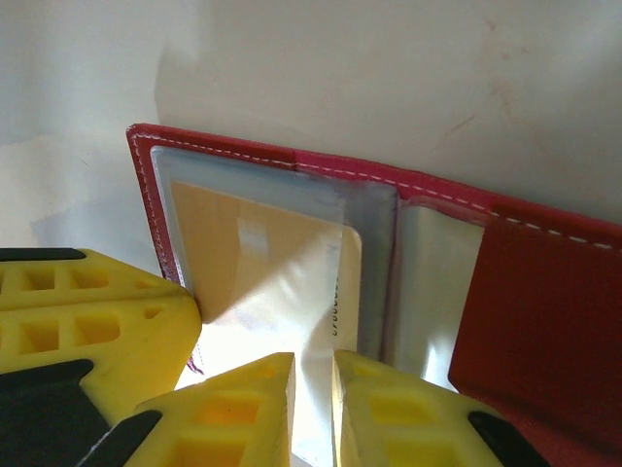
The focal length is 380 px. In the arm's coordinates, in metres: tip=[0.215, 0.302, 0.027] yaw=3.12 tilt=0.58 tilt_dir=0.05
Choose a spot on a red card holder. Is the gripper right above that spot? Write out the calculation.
Red card holder: at (538, 350)
Spot straight below the gripper: (318, 366)
Offset right in the picture: about 0.042 m
Offset up in the picture: about 0.024 m
Picture right, in the arm's axes = (cos(yaw), sin(yaw)) = (cos(3.12), sin(3.12)) = (-1.000, 0.022)
Picture up, in the arm's axes = (-sin(yaw), cos(yaw)) = (-0.022, -1.000)
Move = offset right * picture right + offset up * picture up = 0.042 * (-1.000, 0.022) + 0.024 * (-0.022, -1.000) = (-0.043, -0.023) m
Target = tip + move = (0.215, 0.302) + (-0.043, -0.023) = (0.172, 0.279) m
Length of the move = sqrt((-0.043)^2 + (-0.023)^2) = 0.049 m
Lined up (within 0.02 m)? 0.049 >= 0.02, so no
